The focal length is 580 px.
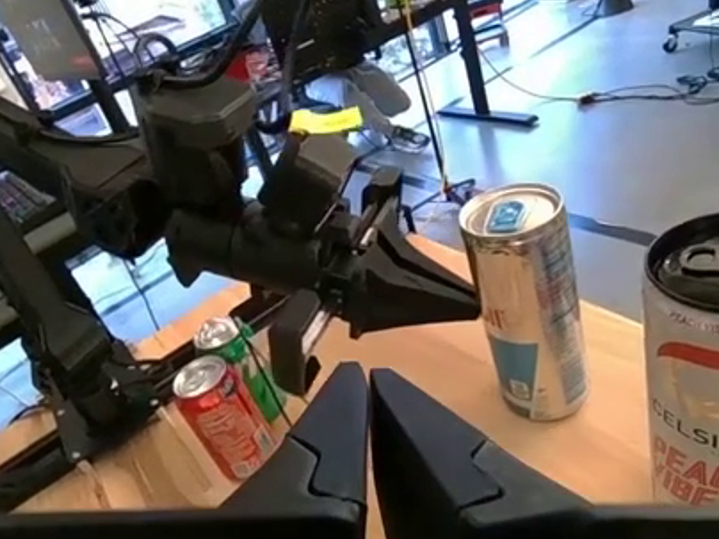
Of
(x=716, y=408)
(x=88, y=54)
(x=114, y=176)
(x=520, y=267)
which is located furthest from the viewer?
(x=88, y=54)

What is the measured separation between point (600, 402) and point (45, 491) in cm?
62.2

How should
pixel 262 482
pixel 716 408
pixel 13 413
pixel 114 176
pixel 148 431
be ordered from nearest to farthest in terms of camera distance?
pixel 262 482 < pixel 716 408 < pixel 114 176 < pixel 148 431 < pixel 13 413

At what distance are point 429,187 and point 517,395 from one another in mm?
2583

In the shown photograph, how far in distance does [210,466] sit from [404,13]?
7.786 feet

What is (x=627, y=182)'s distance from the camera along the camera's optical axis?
2397 millimetres

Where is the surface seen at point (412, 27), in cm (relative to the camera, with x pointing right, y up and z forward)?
(22.3, 105.0, 255.0)

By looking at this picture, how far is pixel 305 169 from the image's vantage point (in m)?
0.32

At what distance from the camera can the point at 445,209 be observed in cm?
267.1

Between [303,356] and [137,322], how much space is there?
2.51 metres

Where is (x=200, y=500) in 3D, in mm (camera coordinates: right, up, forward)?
(-162, -235, 570)

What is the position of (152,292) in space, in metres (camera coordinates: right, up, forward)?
(-1.039, -0.115, 2.825)

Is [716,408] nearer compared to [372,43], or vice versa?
[716,408]

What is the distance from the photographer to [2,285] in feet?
1.85

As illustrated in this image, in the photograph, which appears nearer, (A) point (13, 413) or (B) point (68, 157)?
(B) point (68, 157)

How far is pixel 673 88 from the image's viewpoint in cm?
293.9

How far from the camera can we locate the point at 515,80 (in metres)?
3.69

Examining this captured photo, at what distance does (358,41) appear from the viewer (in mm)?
2416

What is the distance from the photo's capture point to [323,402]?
0.09 m

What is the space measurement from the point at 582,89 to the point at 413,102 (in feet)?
3.20

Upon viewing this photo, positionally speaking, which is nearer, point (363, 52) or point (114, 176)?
point (114, 176)

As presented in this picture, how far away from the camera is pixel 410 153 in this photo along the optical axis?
3.28m

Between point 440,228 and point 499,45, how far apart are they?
228.8cm
